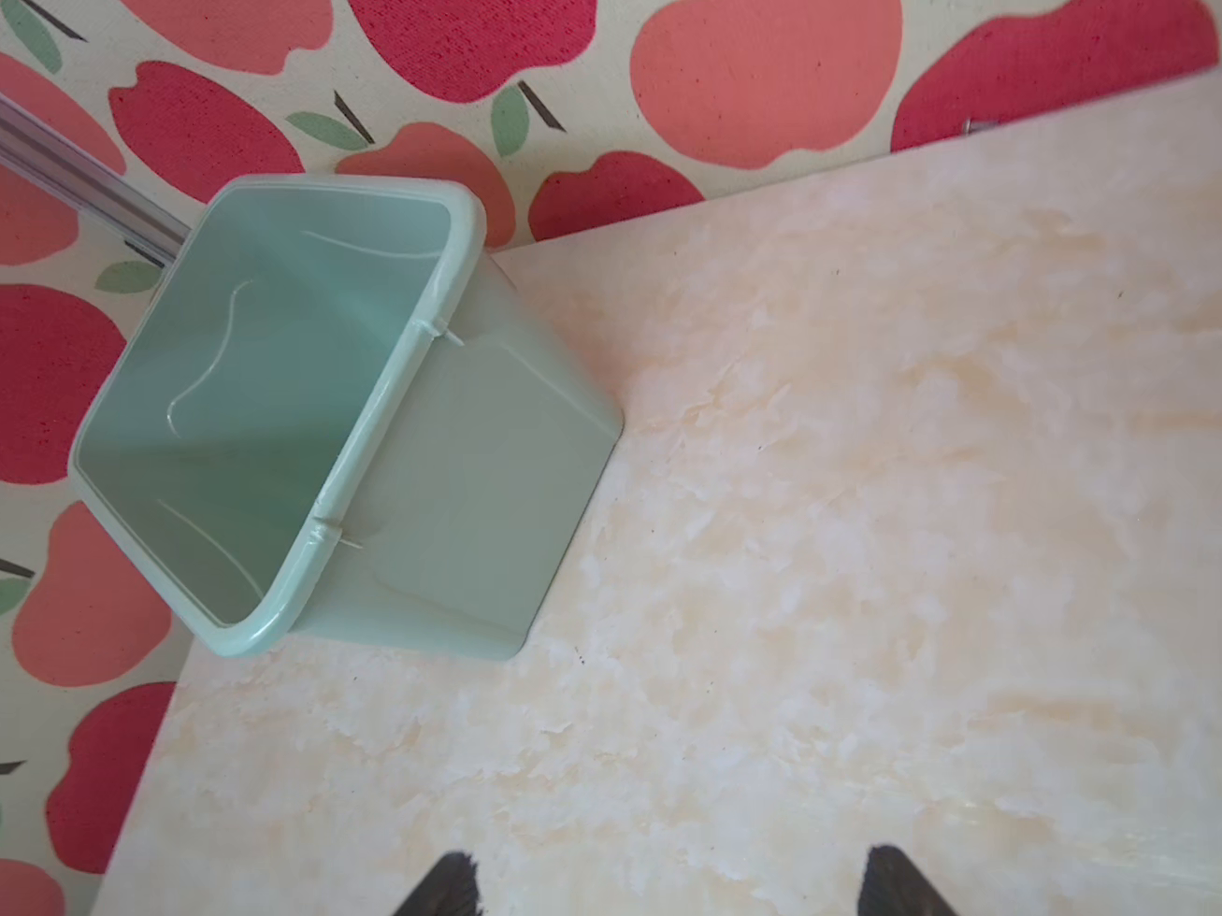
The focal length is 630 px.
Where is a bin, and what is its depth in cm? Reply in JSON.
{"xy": [459, 497], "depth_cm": 36.3}
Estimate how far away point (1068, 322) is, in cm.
34.8
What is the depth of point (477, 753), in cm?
44.8
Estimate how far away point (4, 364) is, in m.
0.60
